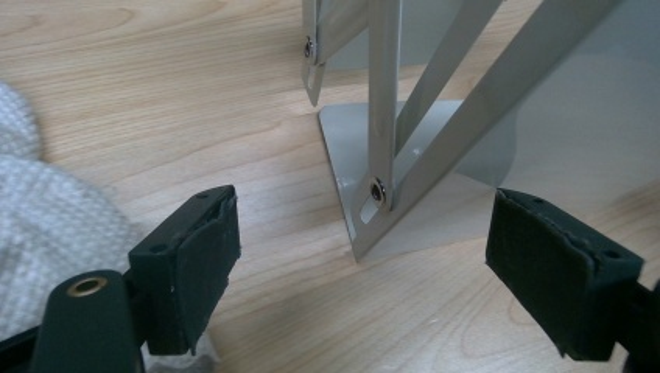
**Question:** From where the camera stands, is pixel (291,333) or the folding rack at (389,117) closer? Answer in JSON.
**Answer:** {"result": "folding rack at (389,117)"}

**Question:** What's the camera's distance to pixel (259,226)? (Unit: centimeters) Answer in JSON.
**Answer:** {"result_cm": 14}

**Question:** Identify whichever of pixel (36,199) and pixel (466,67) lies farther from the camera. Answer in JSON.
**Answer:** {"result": "pixel (466,67)"}

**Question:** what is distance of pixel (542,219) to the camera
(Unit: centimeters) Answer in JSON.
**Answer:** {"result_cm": 7}

